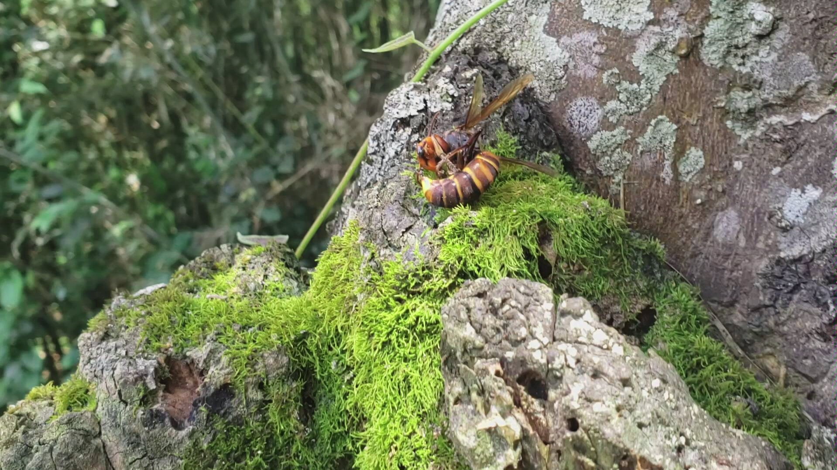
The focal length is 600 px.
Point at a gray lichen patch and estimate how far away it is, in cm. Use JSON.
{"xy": [649, 69], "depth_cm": 17.0}
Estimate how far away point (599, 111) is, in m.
0.178
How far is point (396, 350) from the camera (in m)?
0.154
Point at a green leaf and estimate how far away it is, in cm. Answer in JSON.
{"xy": [395, 43], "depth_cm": 18.4}
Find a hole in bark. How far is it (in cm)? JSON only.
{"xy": [180, 390], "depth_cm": 15.9}
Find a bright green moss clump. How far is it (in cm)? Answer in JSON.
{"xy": [66, 396], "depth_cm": 15.7}
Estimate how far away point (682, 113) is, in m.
0.168
